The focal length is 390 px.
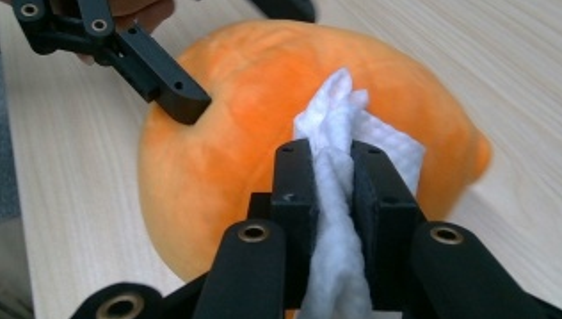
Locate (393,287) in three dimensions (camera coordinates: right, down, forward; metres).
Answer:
(0.022, 0.025, 0.075)

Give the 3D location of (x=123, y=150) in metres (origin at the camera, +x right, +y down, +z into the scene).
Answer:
(-0.099, -0.006, 0.244)

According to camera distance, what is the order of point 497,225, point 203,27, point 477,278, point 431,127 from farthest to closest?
point 203,27, point 497,225, point 431,127, point 477,278

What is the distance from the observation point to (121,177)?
0.233 m

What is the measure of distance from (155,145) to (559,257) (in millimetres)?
188

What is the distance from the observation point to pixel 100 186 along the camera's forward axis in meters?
0.230

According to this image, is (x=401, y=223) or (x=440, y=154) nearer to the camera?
(x=401, y=223)

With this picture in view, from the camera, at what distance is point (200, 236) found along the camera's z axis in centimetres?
10.9

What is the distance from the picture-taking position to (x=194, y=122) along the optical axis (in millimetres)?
141

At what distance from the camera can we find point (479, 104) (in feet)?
0.779

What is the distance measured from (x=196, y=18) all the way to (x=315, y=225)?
284 millimetres

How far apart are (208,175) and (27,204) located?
0.176 m

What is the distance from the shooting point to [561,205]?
194 mm

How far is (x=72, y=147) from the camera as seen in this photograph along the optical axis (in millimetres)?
250

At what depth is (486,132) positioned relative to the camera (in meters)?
0.225

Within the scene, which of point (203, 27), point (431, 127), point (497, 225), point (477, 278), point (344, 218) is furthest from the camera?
point (203, 27)

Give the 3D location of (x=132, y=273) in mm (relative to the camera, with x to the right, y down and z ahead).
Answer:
(-74, 57, 197)

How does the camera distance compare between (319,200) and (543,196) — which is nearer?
(319,200)

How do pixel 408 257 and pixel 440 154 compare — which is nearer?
pixel 408 257

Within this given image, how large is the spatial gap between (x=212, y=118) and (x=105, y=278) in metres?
0.116

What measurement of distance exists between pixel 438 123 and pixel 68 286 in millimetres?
189

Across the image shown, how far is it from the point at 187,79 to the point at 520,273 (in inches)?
6.70

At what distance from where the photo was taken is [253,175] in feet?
0.350
